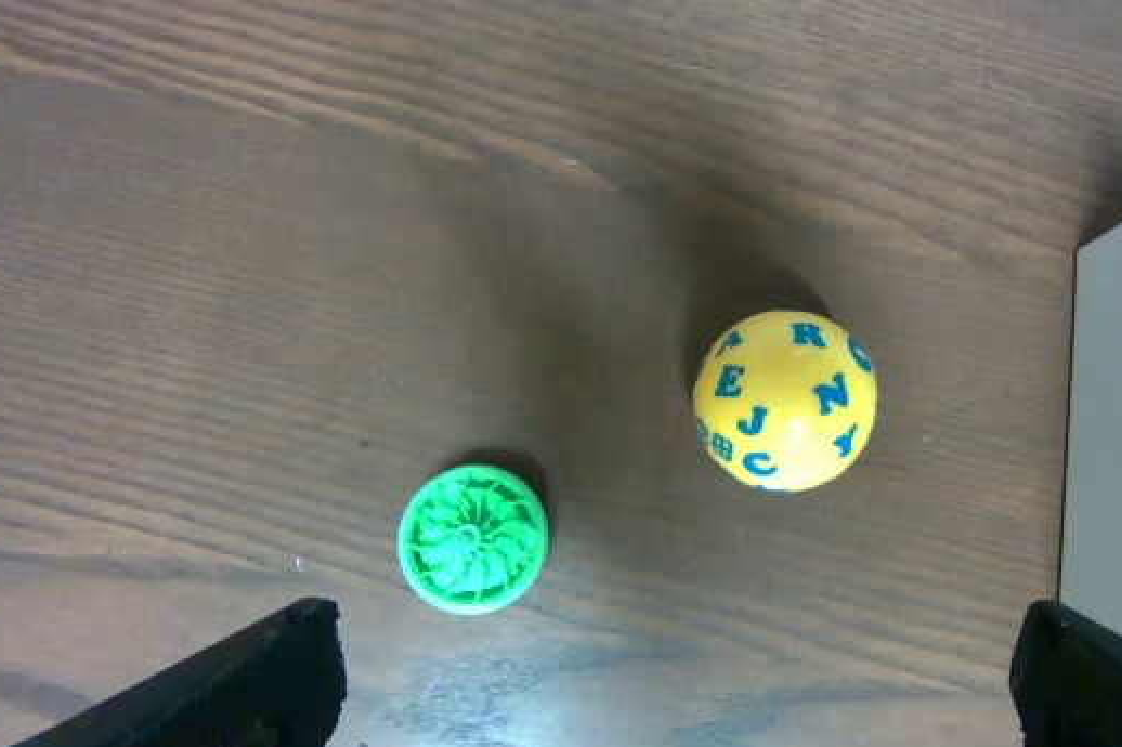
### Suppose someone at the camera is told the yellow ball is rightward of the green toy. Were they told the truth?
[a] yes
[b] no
a

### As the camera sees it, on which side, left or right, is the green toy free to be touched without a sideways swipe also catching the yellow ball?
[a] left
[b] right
a

